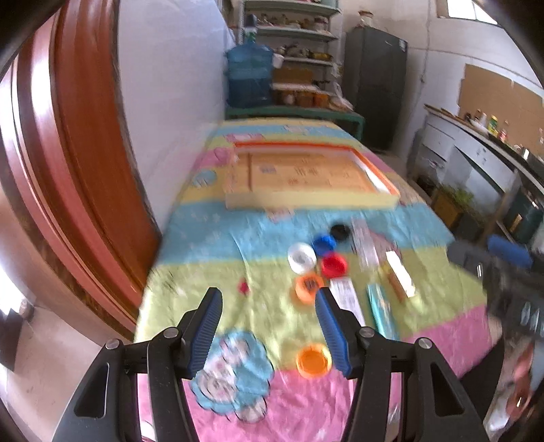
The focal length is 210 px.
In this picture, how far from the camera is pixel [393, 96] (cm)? Somewhere near 155.5 centimeters.
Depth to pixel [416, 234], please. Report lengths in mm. That's 288 millimeters.
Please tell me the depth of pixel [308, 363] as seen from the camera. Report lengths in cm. The depth is 15.5 centimeters.
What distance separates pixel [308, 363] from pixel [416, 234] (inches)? About 10.9 inches.
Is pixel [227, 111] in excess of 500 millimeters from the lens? yes
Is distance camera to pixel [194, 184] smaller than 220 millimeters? no
